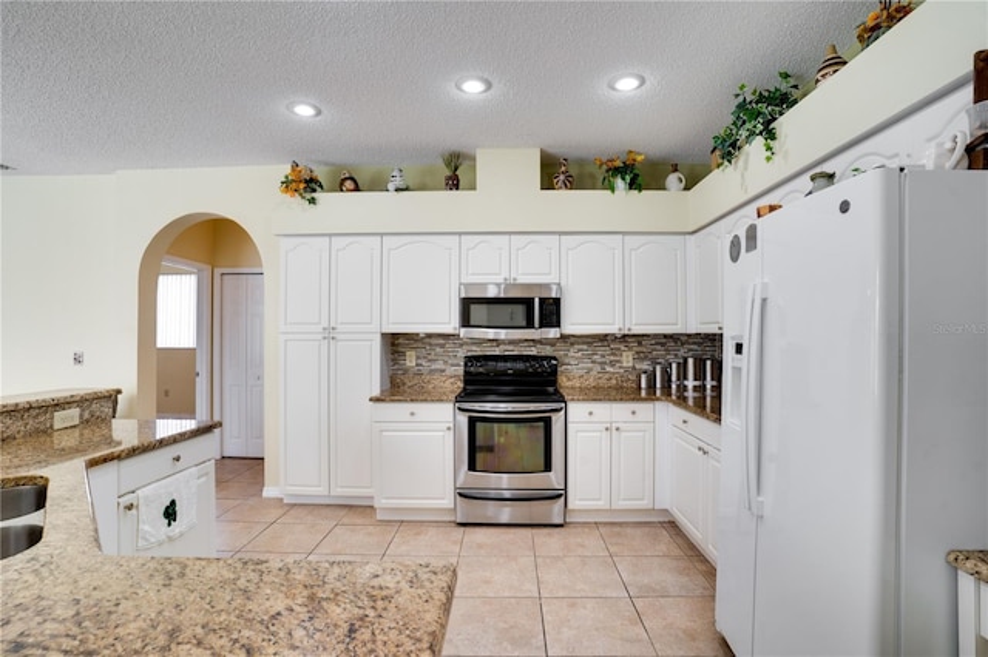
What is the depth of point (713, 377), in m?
3.350
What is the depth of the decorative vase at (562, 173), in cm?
335.4
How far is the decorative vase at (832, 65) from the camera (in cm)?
189.9
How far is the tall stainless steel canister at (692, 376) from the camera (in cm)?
339.6
